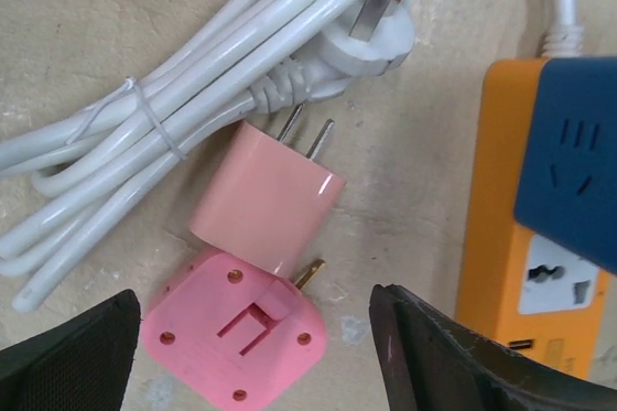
With respect to the gripper tips, the lateral displacement of the pink USB charger at (235, 332) is 0.013 metres to the left.
The pink USB charger at (235, 332) sits 0.184 metres from the camera.
